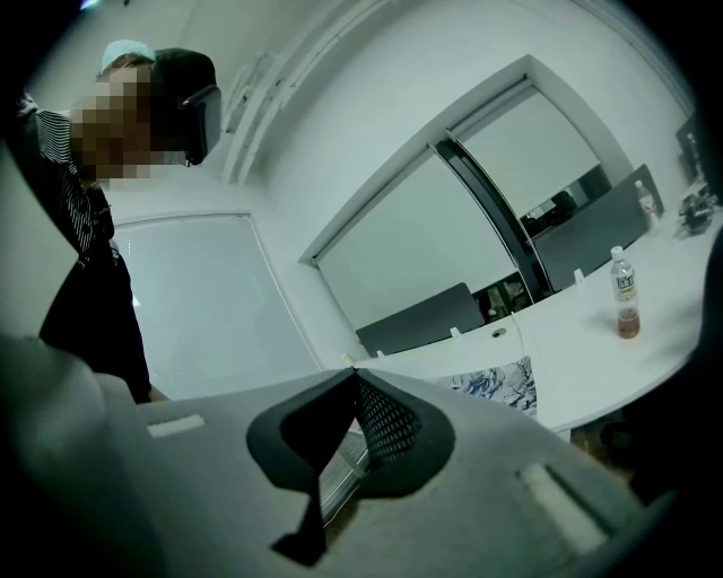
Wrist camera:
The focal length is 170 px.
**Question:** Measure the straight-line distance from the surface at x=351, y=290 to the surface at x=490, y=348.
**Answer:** That's roughly 1035 millimeters.

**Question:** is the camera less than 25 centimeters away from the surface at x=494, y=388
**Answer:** No.

